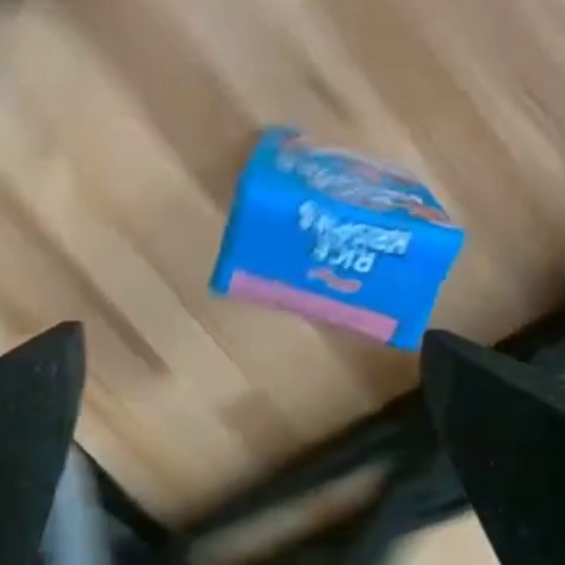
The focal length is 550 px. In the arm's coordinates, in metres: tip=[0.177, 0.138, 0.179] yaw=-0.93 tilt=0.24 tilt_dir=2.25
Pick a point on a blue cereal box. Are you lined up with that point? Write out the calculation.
Blue cereal box: at (336, 243)
Spot straight below the gripper: (291, 240)
Gap right in the picture: about 0.014 m
Gap up in the picture: about 0.001 m
Picture right, in the arm's axes = (cos(yaw), sin(yaw)) = (cos(-0.93), sin(-0.93)) = (0.598, -0.802)
Picture up, in the arm's axes = (-sin(yaw), cos(yaw)) = (0.802, 0.598)
Move = gap right * picture right + gap up * picture up = 0.014 * (0.598, -0.802) + 0.001 * (0.802, 0.598) = (0.009, -0.011) m
Target = tip + move = (0.177, 0.138) + (0.009, -0.011) = (0.186, 0.127) m
Distance to move = sqrt(0.009^2 + (-0.011)^2) = 0.014 m
Lined up (within 0.02 m)? 0.014 < 0.02, so yes
